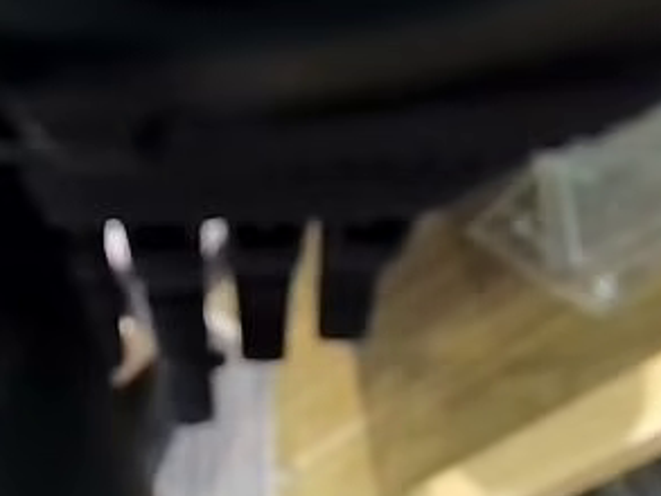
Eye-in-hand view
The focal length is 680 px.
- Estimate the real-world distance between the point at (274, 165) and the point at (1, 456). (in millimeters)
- 38 mm
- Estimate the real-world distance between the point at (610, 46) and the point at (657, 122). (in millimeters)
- 283 mm
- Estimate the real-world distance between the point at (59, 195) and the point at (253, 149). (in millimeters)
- 20 mm
